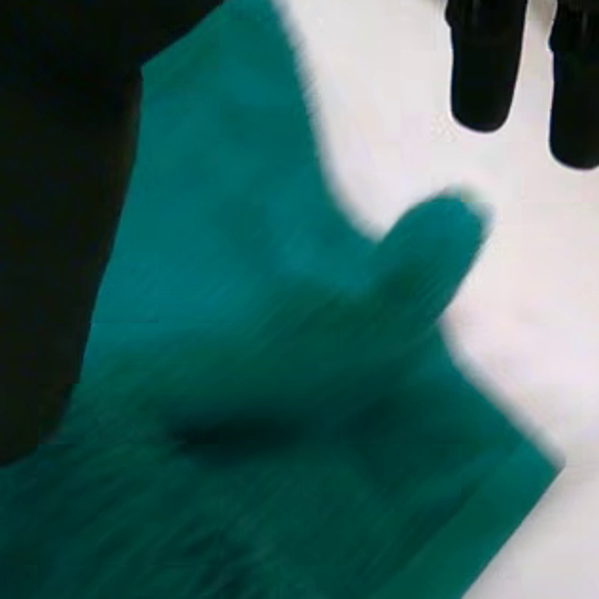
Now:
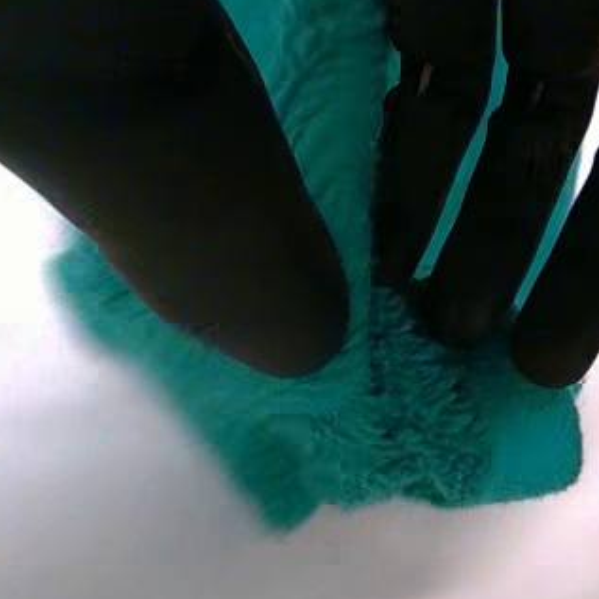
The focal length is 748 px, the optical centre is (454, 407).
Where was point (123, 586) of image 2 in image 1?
out of view
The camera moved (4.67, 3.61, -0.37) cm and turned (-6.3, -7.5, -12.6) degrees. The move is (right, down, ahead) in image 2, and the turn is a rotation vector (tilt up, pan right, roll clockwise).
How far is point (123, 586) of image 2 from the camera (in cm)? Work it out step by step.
Match in image 1: out of view, so can't triangulate
Depth by eye ≈ 18.4 cm
